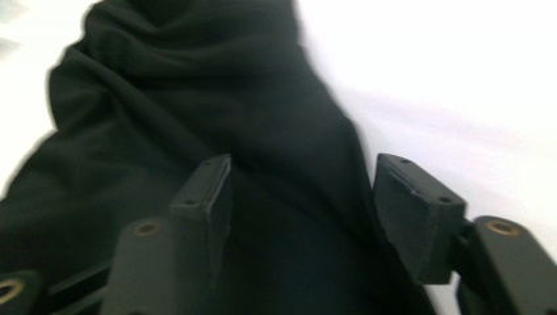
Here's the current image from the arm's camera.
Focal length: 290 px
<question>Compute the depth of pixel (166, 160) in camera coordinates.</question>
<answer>162 mm</answer>
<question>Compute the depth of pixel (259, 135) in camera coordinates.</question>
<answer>158 mm</answer>
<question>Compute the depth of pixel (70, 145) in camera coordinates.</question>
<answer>166 mm</answer>
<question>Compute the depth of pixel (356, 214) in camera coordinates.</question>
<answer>116 mm</answer>
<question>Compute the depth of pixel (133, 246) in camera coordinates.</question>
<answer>61 mm</answer>
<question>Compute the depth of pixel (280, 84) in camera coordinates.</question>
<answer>179 mm</answer>
